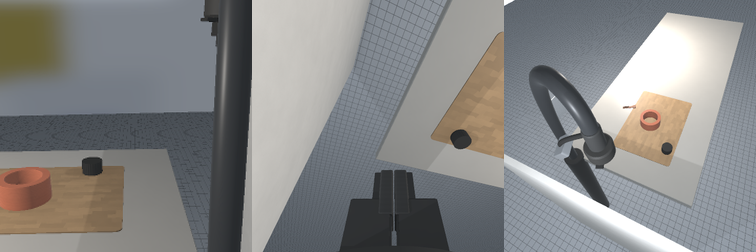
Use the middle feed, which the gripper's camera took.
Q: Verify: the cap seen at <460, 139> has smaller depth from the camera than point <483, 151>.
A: yep
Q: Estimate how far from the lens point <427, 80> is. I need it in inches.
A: 14.4 inches
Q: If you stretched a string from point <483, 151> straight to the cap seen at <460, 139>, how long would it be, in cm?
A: 13.8 centimetres
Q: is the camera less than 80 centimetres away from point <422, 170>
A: nope
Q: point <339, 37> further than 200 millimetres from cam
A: yep
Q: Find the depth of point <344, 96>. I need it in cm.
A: 130.0 centimetres
